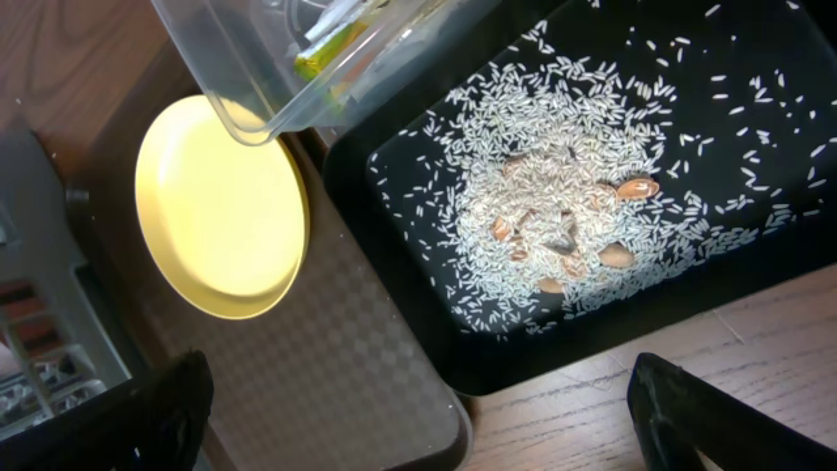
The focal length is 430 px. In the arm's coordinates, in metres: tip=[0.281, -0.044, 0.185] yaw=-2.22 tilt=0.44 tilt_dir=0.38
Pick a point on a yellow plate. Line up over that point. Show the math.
Yellow plate: at (222, 203)
Where the gripper would land: (530, 232)
Gap right in the image ≈ -0.259 m
Gap up in the image ≈ 0.003 m
Image right, in the arm's axes = (cos(yaw), sin(yaw)) = (cos(-2.22), sin(-2.22)) = (-0.605, -0.797)
Image up, in the arm's axes = (-sin(yaw), cos(yaw)) = (0.797, -0.605)
Move = gap right × image right + gap up × image up = -0.259 × (-0.605, -0.797) + 0.003 × (0.797, -0.605) = (0.159, 0.205) m
Goal = tip + move = (0.281, -0.044) + (0.159, 0.205) = (0.440, 0.161) m
Length of the move = √(0.159² + 0.205²) = 0.259 m
Lined up before the move (within 0.02 m)? 0.259 ≥ 0.02, so no
